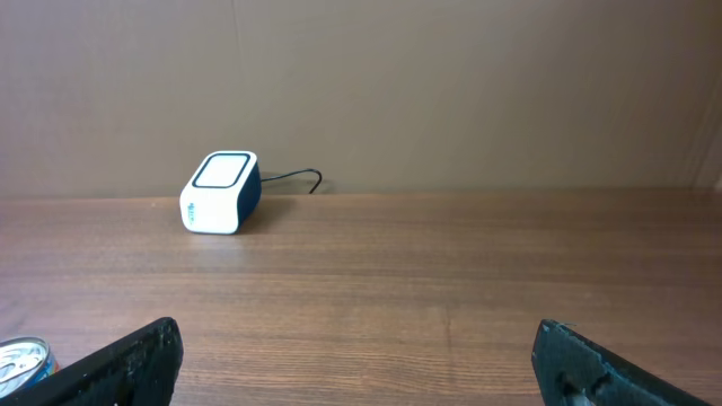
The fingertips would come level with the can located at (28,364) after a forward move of 13.5 cm.
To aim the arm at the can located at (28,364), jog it 26.2 cm to the left and 16.6 cm down.
